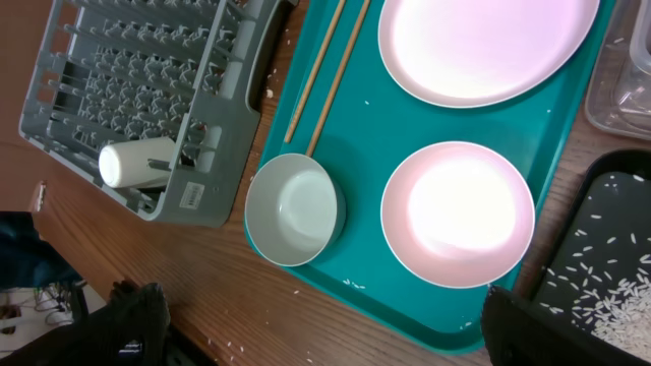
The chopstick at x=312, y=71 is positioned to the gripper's left.
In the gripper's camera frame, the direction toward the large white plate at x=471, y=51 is up.
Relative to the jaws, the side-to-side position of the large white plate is 0.142 meters to the right.
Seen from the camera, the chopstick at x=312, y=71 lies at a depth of 0.408 meters.
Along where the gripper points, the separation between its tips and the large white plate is 0.271 meters.
